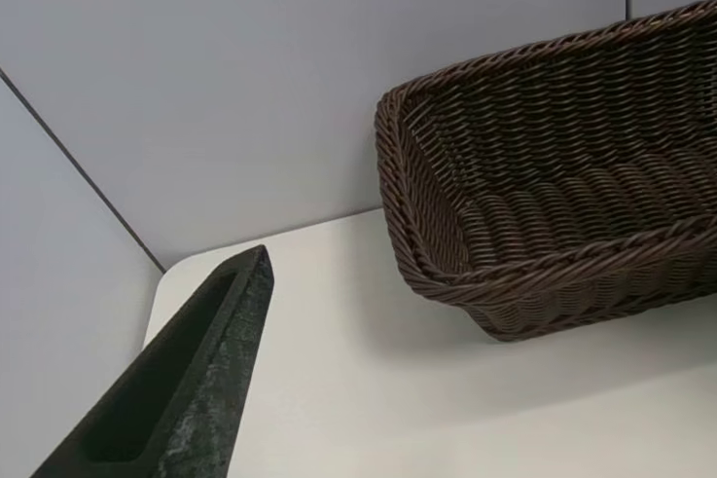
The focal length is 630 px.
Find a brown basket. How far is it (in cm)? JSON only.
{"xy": [613, 156], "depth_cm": 47.3}
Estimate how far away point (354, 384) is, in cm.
40.8
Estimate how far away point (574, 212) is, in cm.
44.9
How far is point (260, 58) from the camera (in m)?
0.41
